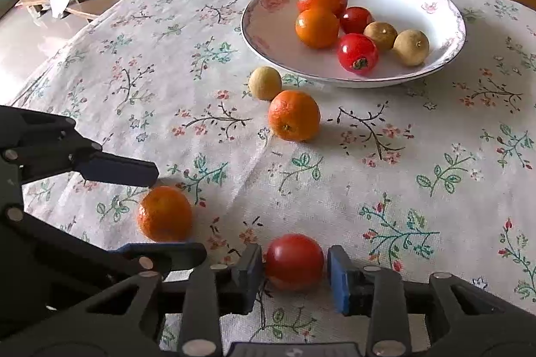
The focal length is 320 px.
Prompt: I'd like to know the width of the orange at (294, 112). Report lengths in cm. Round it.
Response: My estimate is 3 cm.

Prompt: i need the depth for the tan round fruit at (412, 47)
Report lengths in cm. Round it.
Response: It's about 21 cm away.

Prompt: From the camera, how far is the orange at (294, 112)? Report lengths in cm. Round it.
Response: Around 19 cm.

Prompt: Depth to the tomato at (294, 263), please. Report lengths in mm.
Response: I'd estimate 135 mm.

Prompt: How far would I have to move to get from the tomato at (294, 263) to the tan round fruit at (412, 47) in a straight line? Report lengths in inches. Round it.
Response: Roughly 7 in in a straight line.

